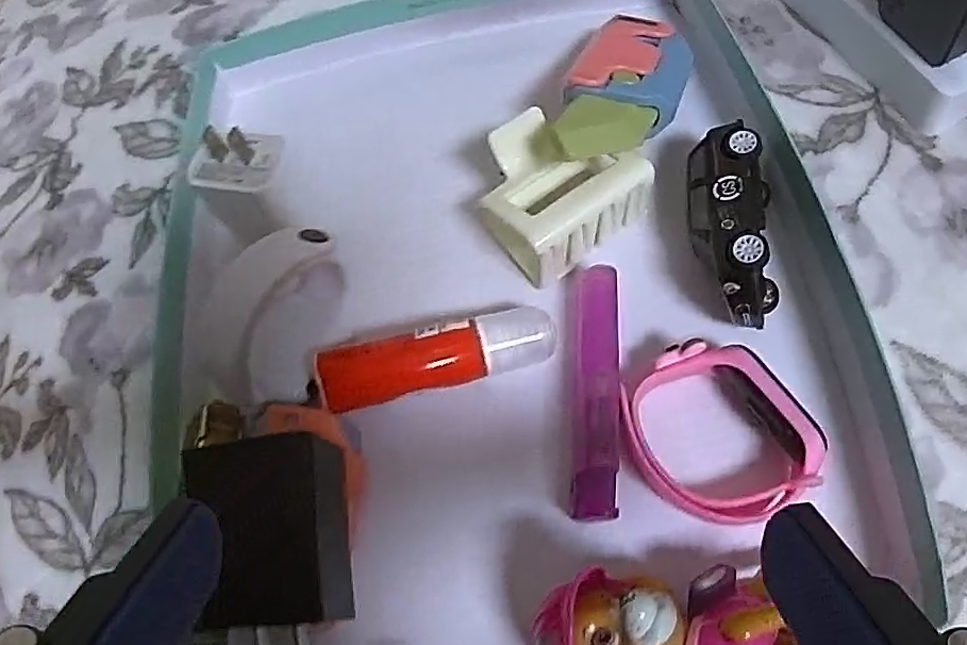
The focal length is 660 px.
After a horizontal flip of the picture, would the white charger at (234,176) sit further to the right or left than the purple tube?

Right

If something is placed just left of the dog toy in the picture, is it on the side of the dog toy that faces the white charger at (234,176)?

Yes

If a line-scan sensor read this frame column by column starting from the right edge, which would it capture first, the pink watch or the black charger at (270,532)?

The pink watch

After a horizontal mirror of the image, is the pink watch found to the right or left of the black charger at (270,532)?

Left

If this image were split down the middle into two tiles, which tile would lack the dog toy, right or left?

Left

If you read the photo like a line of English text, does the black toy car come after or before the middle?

After

